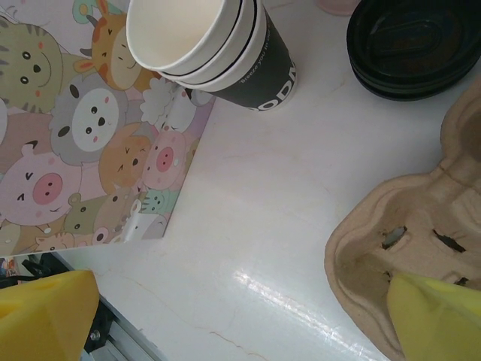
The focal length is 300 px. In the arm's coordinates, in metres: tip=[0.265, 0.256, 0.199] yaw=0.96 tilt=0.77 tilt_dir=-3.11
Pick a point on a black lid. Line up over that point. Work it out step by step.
Black lid: pixel (411, 48)
Going straight down, the gripper lands at: (336, 249)
Gap right in the picture ≈ 0.054 m
Gap up in the picture ≈ 0.146 m
Picture right, in the arm's axes = (cos(yaw), sin(yaw)) = (cos(0.96), sin(0.96)) = (0.574, 0.819)
Picture up, in the arm's axes = (-sin(yaw), cos(yaw)) = (-0.819, 0.574)
Move = gap right × picture right + gap up × picture up = 0.054 × (0.574, 0.819) + 0.146 × (-0.819, 0.574) = (-0.089, 0.128) m
Goal = tip + move = (0.265, 0.256) + (-0.089, 0.128) = (0.176, 0.384) m
Distance to move = √((-0.089)² + 0.128²) = 0.156 m
Lined up to begin with (within 0.02 m)? 0.156 ≥ 0.02, so no
